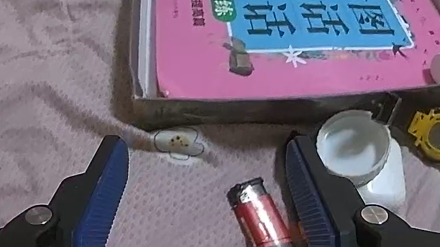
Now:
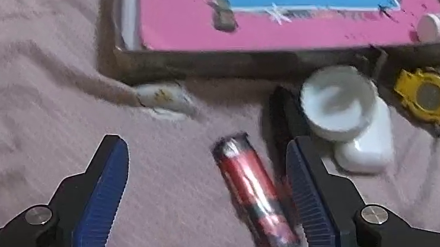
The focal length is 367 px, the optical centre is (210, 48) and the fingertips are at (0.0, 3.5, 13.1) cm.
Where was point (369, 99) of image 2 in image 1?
[383, 143]
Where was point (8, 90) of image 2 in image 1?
[23, 132]
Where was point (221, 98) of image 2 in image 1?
[237, 142]
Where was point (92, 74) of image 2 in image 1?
[108, 118]
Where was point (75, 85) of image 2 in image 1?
[91, 129]
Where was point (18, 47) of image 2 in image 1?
[32, 88]
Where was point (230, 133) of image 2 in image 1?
[245, 178]
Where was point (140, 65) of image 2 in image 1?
[157, 111]
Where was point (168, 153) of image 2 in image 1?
[184, 198]
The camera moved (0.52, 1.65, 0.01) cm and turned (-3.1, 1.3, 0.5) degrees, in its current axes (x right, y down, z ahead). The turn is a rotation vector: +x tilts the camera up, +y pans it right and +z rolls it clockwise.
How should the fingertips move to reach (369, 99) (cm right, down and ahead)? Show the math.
Same point in image 1: (383, 143)
Lens distortion: too large to triangulate
Depth ~ 21.8 cm
Right of the camera ~ 10.2 cm
Down from the camera ~ 3.3 cm
From the fingertips = (right, down, depth) - fingertips = (10.2, 3.3, 21.8) - (0.0, 3.5, 13.1) = (10.2, -0.2, 8.7) cm
Is that point where the fingertips would close? no
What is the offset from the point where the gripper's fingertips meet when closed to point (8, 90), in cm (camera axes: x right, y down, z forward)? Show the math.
Same point in image 1: (23, 132)
Lens distortion: too large to triangulate
Depth ~ 20.9 cm
Right of the camera ~ -13.0 cm
Down from the camera ~ 2.7 cm
From the fingertips = (right, down, depth) - fingertips = (-13.0, 2.7, 20.9) - (0.0, 3.5, 13.1) = (-13.0, -0.8, 7.8) cm
Is that point where the fingertips would close? no
